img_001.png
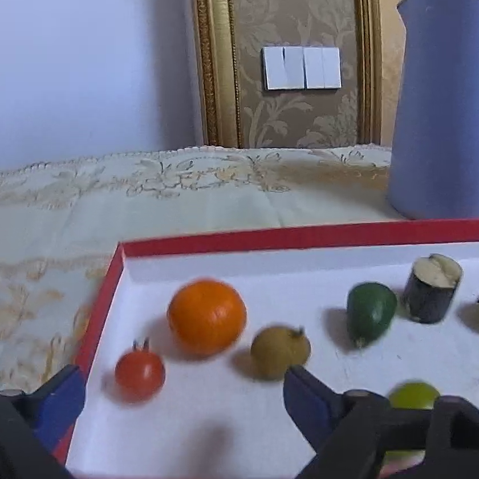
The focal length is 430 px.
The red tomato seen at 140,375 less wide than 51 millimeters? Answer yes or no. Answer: yes
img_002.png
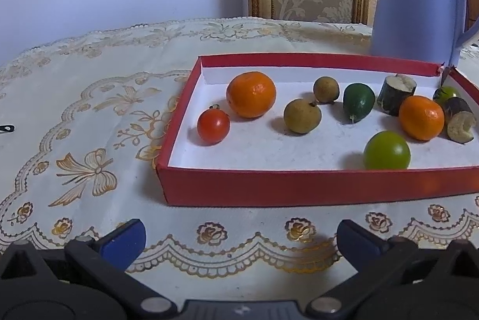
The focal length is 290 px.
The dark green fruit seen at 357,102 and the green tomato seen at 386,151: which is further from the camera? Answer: the dark green fruit
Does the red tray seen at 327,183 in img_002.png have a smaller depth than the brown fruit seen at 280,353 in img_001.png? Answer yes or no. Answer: yes
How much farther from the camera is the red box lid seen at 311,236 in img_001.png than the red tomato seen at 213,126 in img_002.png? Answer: 68 millimeters
